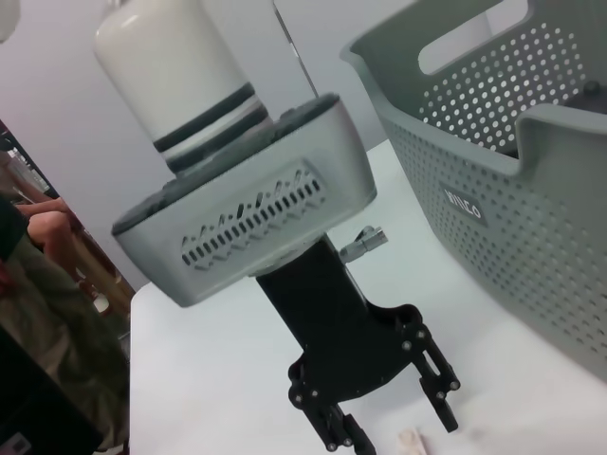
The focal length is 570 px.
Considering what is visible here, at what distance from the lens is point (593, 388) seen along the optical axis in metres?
0.34

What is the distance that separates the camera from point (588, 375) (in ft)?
1.14

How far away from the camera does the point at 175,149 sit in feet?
0.76

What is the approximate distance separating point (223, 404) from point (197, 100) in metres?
0.33

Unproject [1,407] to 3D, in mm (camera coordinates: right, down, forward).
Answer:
(-327, 187, 614)

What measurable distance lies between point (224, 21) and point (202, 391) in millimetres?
487

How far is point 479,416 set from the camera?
36.1 cm

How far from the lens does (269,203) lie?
0.21 meters

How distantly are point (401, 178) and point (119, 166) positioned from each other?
41.9 centimetres

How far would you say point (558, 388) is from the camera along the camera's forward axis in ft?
1.15

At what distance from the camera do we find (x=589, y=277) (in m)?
0.28

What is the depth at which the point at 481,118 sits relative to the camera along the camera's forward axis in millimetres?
549

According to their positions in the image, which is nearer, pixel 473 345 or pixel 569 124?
pixel 569 124

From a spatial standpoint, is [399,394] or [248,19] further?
[248,19]

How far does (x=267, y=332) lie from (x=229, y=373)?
0.05 metres

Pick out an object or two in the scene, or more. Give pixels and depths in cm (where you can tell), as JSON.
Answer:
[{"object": "bin", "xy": [513, 190], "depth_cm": 29.1}, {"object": "block", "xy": [412, 442]}]

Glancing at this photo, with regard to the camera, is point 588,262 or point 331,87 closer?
point 588,262

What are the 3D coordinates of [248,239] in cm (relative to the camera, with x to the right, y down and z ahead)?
(-2.4, 0.3, 22.0)
